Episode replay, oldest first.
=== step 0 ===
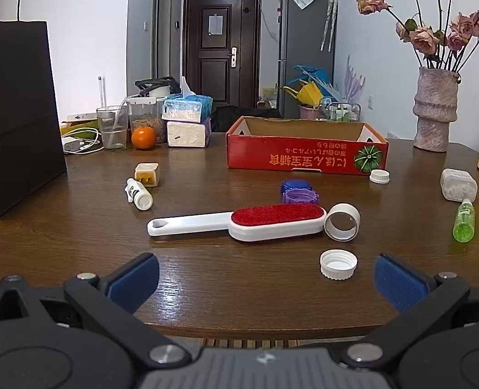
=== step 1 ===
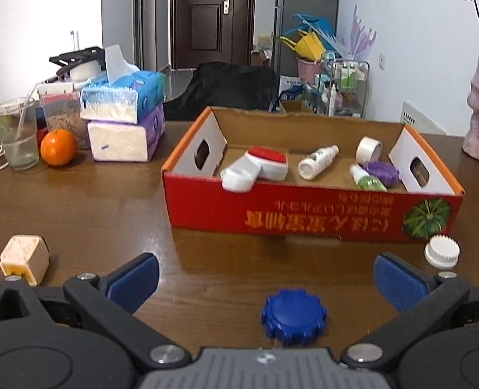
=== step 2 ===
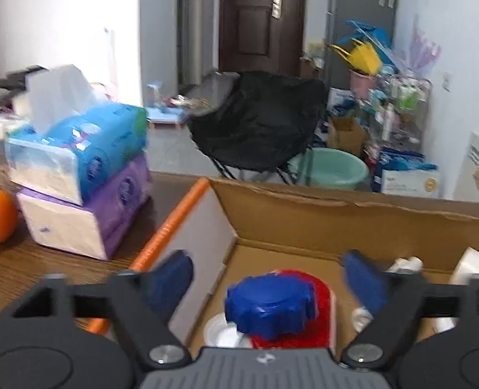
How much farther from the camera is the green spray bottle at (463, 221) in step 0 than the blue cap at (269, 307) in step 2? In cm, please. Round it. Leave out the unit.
22
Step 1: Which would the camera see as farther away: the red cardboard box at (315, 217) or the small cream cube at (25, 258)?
red cardboard box
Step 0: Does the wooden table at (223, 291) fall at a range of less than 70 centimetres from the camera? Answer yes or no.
Yes
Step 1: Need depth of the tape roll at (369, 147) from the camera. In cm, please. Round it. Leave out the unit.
49
